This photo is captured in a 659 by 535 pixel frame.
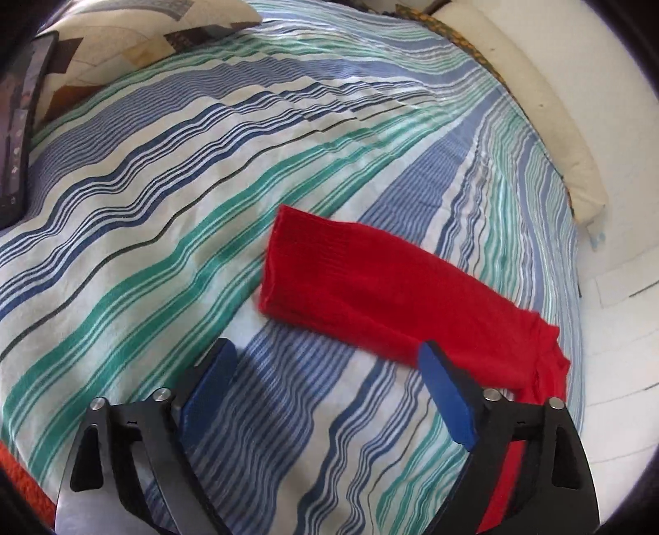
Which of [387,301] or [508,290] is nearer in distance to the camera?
[387,301]

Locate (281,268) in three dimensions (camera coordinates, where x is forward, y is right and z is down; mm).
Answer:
(125, -21, -2)

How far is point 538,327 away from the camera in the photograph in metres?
0.29

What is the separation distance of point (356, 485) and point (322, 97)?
11.74 inches

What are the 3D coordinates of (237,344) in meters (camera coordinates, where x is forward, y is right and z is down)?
(0.106, -0.039, 0.032)

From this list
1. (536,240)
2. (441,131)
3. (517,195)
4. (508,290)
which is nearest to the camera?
(508,290)

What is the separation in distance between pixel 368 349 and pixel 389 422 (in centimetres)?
4.8

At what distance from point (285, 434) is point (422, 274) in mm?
130

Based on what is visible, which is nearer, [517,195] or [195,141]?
[195,141]

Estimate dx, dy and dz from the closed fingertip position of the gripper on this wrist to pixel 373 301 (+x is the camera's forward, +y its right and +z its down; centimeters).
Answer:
(1.3, 2.8, -1.8)

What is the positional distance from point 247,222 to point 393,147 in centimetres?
18.3

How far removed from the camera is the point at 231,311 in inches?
4.33

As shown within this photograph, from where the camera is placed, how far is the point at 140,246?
9.5cm

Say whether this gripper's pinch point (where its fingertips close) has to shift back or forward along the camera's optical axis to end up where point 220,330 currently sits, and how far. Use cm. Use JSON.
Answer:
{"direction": "back", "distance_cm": 2.6}

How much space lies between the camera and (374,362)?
0.14 m

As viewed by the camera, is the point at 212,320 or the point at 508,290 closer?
the point at 212,320

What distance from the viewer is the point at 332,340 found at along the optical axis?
0.13 metres

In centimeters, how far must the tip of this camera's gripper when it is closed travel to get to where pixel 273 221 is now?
6.8

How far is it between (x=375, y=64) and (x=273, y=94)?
0.941 feet

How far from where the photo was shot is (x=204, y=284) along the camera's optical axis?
0.11 m

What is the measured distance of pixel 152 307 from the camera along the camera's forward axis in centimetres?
8.8

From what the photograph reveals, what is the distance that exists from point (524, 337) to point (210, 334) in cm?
36.0

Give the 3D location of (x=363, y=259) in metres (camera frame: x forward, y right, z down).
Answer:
(0.147, 0.022, -0.007)

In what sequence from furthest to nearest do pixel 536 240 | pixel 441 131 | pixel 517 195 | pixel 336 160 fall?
pixel 517 195 → pixel 536 240 → pixel 441 131 → pixel 336 160

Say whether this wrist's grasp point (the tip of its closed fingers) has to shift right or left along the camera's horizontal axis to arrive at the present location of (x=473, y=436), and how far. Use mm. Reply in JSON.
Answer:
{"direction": "right", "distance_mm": 43}

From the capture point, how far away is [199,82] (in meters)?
0.14

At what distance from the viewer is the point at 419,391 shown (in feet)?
0.47
